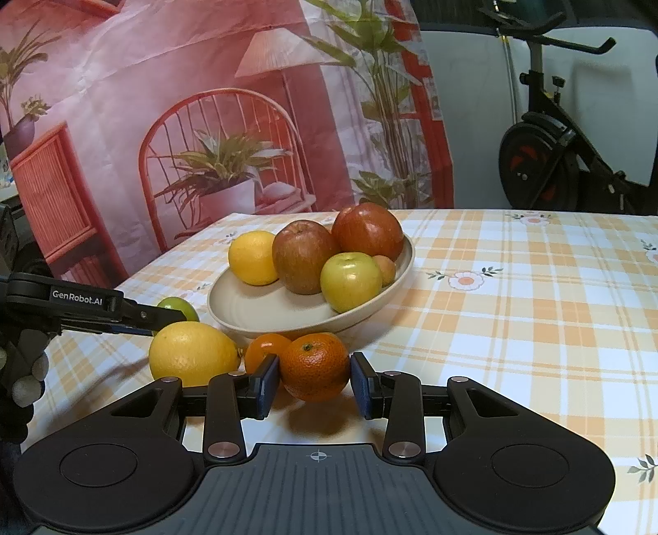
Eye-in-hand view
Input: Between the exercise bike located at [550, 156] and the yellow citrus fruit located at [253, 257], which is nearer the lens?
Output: It looks like the yellow citrus fruit is nearer.
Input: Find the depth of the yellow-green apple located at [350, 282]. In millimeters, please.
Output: About 214 millimeters from the camera.
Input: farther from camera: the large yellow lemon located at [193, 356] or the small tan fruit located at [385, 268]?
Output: I think the small tan fruit.
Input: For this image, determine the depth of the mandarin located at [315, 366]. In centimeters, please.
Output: It's about 12.9 centimeters away.
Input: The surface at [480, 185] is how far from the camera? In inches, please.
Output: Depth: 50.6 inches.
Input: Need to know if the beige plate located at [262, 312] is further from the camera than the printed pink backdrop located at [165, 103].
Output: No.
